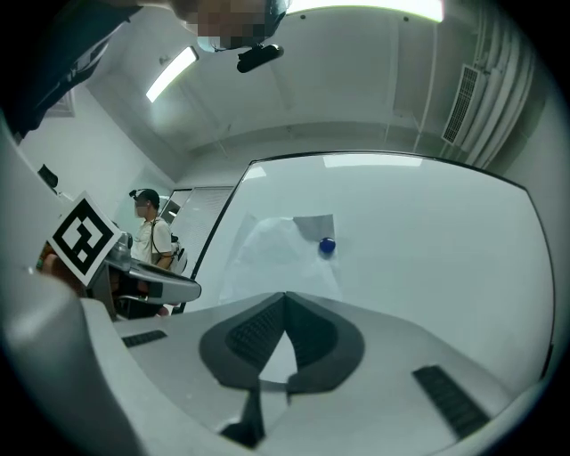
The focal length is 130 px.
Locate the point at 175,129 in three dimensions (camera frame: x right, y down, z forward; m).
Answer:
(-2.325, -2.059, 2.016)

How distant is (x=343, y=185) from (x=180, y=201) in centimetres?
304.6

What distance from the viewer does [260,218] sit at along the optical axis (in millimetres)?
336

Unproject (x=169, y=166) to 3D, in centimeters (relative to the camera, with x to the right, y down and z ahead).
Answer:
(-267.4, -139.4, 239.5)

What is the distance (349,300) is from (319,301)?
146 mm

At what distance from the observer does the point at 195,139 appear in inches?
88.71

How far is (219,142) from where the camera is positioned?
2266 mm

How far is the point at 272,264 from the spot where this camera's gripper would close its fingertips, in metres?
0.16

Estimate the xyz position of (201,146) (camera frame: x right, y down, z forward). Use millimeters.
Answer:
(-1847, -1766, 2444)

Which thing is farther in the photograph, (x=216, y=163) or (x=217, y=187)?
(x=216, y=163)

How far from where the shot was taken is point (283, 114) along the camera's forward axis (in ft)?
5.32

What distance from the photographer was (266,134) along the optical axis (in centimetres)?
200.9

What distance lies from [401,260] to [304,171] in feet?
1.04

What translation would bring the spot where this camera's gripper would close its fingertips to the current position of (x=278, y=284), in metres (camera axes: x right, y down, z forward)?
(-0.006, 0.056, 0.133)

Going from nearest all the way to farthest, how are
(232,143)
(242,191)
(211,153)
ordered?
(242,191) → (232,143) → (211,153)

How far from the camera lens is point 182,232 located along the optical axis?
1816mm

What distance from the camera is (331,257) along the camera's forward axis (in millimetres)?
233

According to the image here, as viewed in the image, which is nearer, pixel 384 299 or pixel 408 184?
pixel 384 299

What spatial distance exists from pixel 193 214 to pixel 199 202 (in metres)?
0.22

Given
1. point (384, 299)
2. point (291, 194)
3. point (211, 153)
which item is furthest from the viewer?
point (211, 153)

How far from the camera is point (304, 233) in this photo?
0.26 m

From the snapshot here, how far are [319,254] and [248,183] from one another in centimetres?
32.4

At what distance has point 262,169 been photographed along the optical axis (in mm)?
443

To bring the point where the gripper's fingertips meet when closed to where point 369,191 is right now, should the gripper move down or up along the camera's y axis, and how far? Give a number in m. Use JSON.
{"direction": "up", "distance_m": 0.130}

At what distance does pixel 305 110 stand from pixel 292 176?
6.010 feet

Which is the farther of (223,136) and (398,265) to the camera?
(223,136)

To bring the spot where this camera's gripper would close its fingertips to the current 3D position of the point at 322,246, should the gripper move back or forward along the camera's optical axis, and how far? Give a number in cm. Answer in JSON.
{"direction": "forward", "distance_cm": 13.6}
